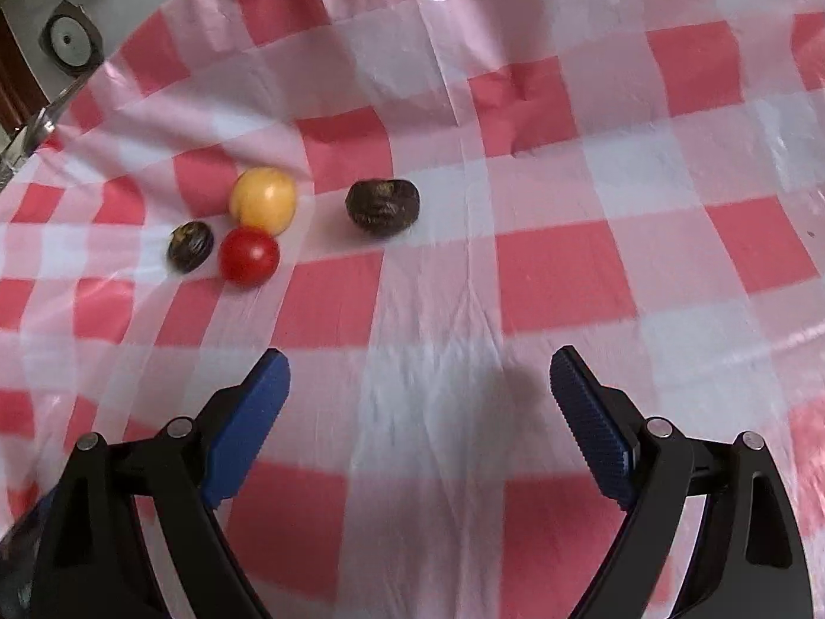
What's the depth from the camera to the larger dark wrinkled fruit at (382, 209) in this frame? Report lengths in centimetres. 17.6 cm
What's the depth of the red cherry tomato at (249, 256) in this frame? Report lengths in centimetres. 18.5 cm
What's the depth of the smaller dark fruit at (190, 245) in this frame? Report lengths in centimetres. 22.9 cm
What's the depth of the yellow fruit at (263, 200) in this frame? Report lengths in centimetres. 20.2 cm
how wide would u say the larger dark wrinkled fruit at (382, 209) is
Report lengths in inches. 1.5 in
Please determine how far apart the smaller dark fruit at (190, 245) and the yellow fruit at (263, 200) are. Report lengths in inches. 3.3 in
